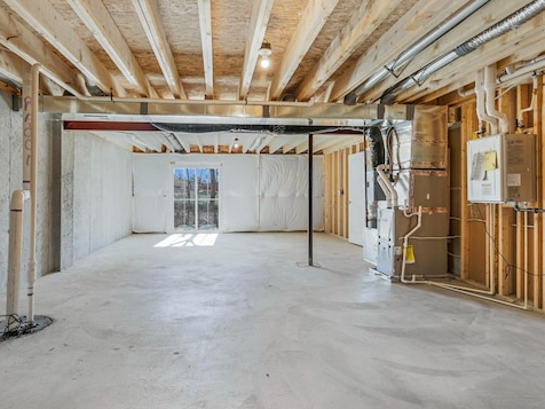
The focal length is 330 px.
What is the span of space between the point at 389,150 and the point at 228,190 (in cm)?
524

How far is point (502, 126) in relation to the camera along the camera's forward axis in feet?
11.0

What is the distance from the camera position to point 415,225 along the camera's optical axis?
14.2 ft

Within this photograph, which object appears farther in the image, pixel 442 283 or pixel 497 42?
pixel 442 283

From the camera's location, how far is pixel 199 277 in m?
4.26

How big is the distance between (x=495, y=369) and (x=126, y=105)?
3.94 m

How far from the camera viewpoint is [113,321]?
109 inches

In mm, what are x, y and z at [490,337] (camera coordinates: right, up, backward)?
(1641, -1005, -2718)

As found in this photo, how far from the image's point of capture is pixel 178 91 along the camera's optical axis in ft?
11.9

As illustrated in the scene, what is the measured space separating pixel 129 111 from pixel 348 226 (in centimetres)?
559

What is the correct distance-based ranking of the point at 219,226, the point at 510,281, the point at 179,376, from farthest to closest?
the point at 219,226 > the point at 510,281 > the point at 179,376

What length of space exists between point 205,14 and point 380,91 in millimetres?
2338

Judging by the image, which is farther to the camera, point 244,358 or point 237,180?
point 237,180

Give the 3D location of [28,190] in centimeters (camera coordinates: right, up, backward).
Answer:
(-194, 11, -245)

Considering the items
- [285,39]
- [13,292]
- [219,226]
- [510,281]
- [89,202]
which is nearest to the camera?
[13,292]

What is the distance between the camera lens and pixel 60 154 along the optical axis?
13.7 feet

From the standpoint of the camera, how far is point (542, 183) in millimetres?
3353

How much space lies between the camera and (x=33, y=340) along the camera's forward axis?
2341 mm

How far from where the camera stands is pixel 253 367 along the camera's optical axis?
2.12m

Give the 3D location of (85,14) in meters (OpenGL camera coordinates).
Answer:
(-1.21, 1.23, -2.00)

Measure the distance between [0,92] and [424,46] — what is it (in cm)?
402

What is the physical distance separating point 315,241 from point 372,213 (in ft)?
9.81
